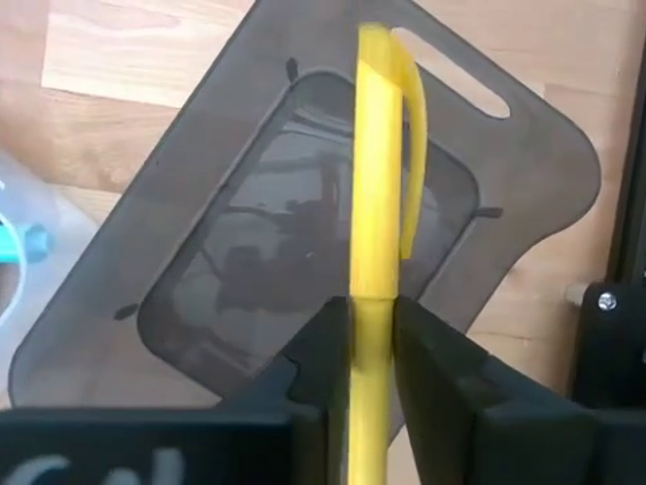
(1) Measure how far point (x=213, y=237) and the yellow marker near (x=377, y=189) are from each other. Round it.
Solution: Point (x=213, y=237) and the yellow marker near (x=377, y=189) sit about 0.15 m from each other.
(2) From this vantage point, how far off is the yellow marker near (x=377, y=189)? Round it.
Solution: The yellow marker near (x=377, y=189) appears at a camera distance of 0.10 m.
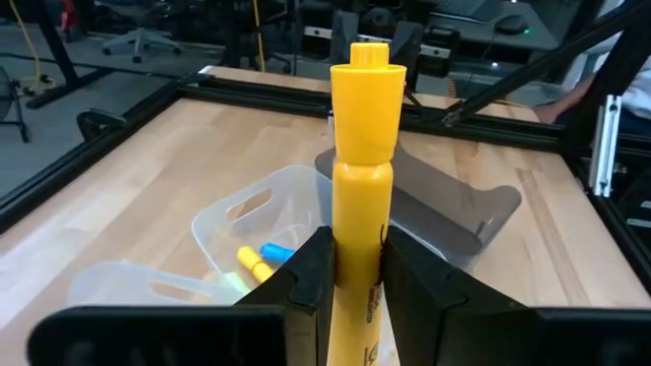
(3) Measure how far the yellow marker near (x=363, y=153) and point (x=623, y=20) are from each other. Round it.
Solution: The yellow marker near (x=363, y=153) and point (x=623, y=20) sit about 0.55 m from each other.
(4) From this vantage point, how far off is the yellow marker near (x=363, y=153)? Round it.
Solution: The yellow marker near (x=363, y=153) appears at a camera distance of 0.08 m.
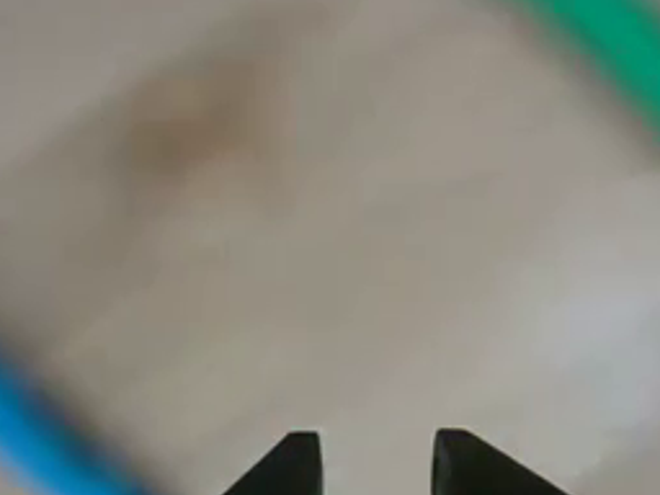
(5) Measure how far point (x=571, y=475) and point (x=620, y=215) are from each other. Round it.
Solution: Point (x=571, y=475) and point (x=620, y=215) sit about 0.10 m from each other.
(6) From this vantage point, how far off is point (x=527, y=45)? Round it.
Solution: Point (x=527, y=45) appears at a camera distance of 0.21 m.
